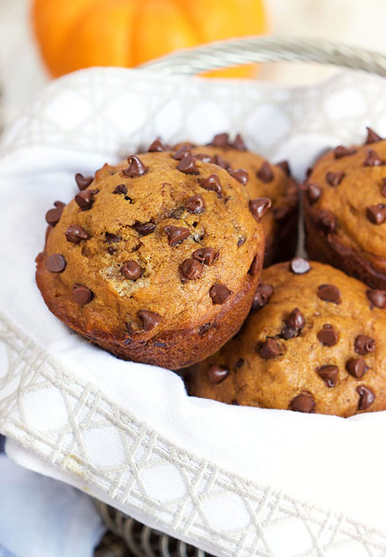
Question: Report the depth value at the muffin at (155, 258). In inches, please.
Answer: 10.9 in

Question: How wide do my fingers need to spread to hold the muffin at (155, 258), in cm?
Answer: 7.2 cm

